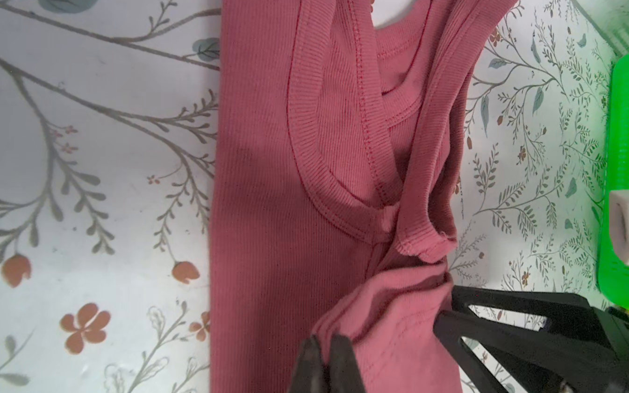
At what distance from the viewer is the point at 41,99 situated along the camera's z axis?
11.9 cm

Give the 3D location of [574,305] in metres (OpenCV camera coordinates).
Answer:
(0.141, 0.055, 0.164)

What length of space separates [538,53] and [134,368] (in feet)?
1.194

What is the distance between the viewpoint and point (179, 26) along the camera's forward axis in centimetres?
13.7

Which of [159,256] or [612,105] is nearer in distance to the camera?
[159,256]

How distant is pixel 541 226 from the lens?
28.4 centimetres

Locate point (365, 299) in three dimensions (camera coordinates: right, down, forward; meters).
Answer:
(0.022, 0.041, 0.137)

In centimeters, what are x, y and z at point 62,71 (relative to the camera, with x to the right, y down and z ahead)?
(-9.3, -4.4, 12.1)

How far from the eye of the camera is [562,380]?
0.438 ft

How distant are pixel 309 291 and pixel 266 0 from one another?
13.5cm

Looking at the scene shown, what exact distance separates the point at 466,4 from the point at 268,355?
0.229 metres

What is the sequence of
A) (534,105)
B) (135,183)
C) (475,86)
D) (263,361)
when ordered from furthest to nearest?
(534,105)
(475,86)
(263,361)
(135,183)

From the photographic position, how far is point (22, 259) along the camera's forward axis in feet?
0.393

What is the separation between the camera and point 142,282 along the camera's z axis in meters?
0.137

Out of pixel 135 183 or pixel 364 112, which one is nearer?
pixel 135 183

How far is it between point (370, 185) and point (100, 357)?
14.1 centimetres

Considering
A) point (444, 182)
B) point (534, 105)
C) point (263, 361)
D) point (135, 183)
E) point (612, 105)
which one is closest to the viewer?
point (135, 183)

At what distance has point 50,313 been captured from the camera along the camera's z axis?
0.125 meters

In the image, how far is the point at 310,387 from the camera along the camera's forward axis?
75 mm

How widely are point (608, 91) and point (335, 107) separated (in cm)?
39.8

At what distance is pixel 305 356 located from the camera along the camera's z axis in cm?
8.5

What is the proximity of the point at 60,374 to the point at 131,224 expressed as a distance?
56mm

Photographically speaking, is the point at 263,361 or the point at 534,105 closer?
the point at 263,361
